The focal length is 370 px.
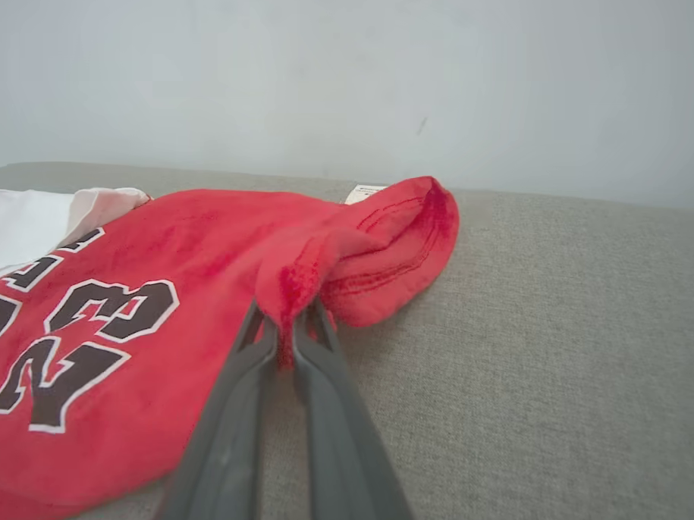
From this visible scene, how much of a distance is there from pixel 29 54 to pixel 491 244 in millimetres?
708

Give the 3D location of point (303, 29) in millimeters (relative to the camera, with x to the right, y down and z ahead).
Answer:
(-50, -260, 432)

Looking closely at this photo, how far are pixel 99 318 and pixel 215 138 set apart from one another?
1.355 ft

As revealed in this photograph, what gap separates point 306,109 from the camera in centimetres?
48.5

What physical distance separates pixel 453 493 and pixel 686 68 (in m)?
0.45

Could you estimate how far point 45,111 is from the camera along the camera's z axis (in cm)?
57.4

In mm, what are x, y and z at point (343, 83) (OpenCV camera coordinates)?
(-5, -210, 457)

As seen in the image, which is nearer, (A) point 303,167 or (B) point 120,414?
(B) point 120,414

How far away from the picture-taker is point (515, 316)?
200mm

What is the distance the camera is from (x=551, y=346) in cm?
18.3

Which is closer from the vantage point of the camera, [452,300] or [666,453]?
[666,453]

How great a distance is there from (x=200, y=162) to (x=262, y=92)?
157mm

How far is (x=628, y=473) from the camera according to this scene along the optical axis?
0.14 meters

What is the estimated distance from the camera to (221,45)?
18.13 inches

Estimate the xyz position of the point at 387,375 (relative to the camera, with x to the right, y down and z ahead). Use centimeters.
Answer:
(1.9, 5.4, 17.5)

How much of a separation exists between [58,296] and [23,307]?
20 mm

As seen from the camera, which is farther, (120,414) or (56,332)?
(56,332)

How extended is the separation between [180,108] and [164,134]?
0.184ft

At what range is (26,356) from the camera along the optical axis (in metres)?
0.17

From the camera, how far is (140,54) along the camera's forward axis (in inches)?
19.14

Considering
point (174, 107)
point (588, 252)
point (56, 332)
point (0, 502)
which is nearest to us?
point (0, 502)

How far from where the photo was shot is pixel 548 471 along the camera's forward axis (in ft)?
0.46

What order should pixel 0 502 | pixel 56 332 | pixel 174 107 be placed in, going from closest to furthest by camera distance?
pixel 0 502
pixel 56 332
pixel 174 107
